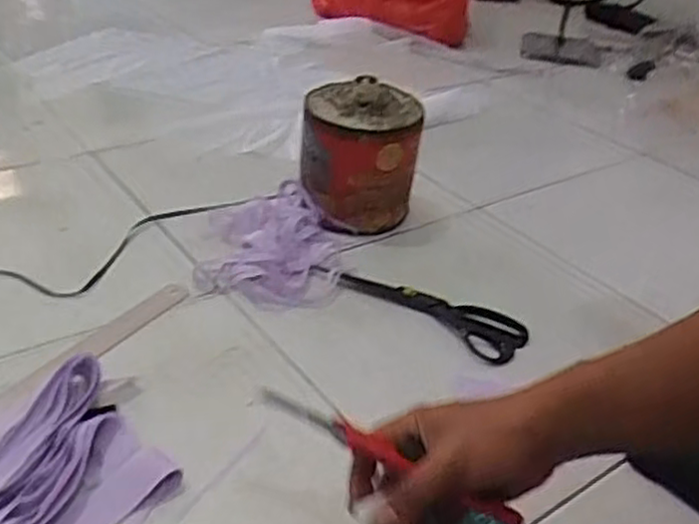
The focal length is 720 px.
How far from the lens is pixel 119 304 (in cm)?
74.6

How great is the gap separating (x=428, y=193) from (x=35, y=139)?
609 mm

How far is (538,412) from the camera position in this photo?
1.454 ft

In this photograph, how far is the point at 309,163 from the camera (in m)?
0.846

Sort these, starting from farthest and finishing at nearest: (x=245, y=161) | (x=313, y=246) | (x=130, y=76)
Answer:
(x=130, y=76), (x=245, y=161), (x=313, y=246)

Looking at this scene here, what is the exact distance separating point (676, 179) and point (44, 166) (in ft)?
3.081

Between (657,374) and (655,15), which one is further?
(655,15)

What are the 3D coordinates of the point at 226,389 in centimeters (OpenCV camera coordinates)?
(-11.5, 11.9, 67.5)

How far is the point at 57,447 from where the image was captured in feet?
1.776

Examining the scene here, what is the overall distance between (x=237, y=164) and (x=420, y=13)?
79.0 centimetres

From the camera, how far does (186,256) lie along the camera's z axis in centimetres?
82.4

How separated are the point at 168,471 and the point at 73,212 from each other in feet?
1.417

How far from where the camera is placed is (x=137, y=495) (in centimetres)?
54.4

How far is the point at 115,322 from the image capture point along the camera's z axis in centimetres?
72.6

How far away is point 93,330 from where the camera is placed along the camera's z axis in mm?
713

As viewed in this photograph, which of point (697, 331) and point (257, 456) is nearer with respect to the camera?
point (697, 331)

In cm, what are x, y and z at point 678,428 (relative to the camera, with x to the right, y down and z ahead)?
(20.0, 10.1, 43.7)

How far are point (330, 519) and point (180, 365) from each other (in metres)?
0.215

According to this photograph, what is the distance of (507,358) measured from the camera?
0.739 metres

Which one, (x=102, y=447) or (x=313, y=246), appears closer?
(x=102, y=447)

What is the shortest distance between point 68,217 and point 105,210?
4.4cm

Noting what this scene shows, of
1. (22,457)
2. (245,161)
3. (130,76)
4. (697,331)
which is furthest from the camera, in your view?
(130,76)

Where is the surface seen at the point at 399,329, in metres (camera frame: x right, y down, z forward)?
(0.053, 0.071, 0.762)
